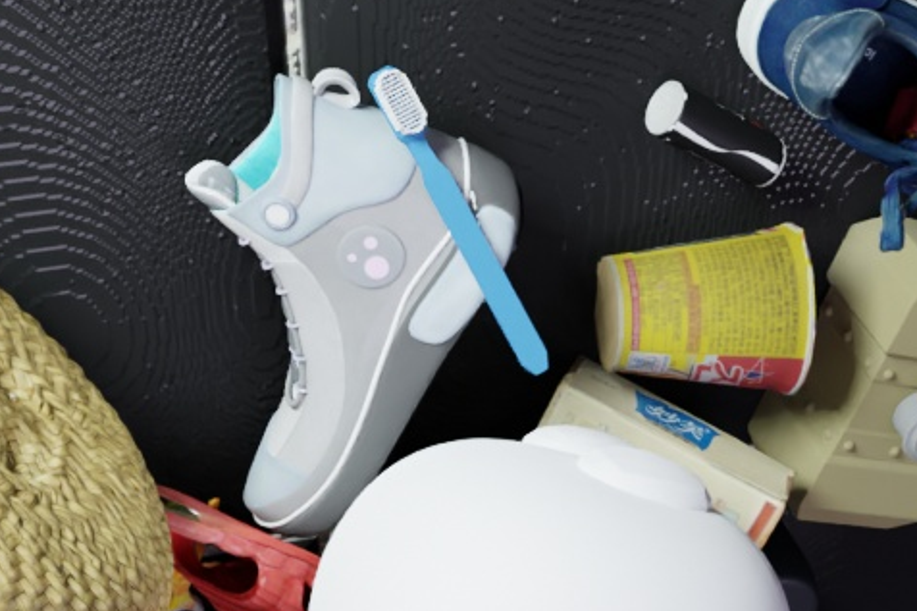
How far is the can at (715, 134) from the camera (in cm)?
98.3
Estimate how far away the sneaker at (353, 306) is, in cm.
93.8
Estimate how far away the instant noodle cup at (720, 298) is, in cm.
103.0
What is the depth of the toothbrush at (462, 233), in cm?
87.5
